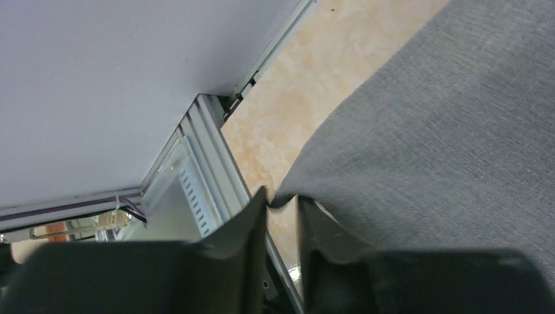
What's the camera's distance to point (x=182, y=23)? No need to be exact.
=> 281mm
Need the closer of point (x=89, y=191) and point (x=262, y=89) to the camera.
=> point (x=262, y=89)
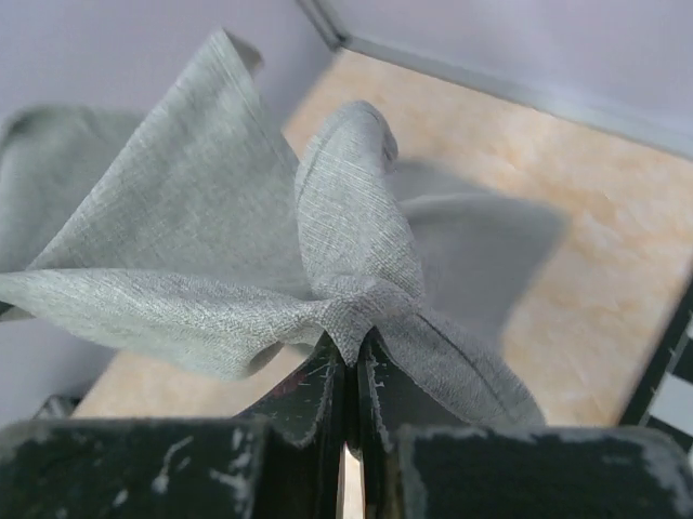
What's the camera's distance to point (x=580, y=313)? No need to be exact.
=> 431mm
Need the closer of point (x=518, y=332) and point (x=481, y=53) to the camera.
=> point (x=518, y=332)
